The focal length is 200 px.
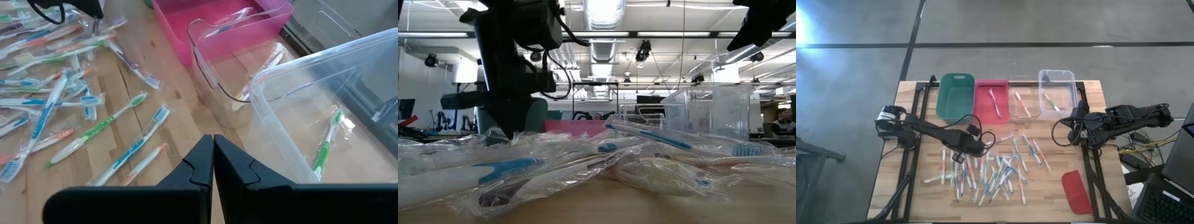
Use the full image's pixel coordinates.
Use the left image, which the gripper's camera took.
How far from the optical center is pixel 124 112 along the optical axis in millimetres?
352

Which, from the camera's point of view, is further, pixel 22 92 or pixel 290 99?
pixel 22 92

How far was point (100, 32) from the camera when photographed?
0.446 m

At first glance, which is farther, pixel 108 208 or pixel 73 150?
pixel 73 150

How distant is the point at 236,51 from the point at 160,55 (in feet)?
0.524

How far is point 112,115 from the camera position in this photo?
1.140 feet

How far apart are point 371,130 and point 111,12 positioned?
0.592 m

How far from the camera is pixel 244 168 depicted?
0.225ft

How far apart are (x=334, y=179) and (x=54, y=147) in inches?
17.33

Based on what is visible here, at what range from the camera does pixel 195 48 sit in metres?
0.296

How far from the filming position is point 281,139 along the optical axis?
0.612 ft

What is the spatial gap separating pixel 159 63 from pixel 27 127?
0.251m

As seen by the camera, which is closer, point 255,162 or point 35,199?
point 255,162

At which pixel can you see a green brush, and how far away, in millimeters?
[327,143], 330 millimeters

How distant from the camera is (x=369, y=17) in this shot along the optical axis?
11.95 inches

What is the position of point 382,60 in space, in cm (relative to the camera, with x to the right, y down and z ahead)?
(26.9, -7.4, 29.2)

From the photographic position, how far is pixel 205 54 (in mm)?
394

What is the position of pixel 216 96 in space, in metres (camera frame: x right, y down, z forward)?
(0.035, -0.026, 0.366)
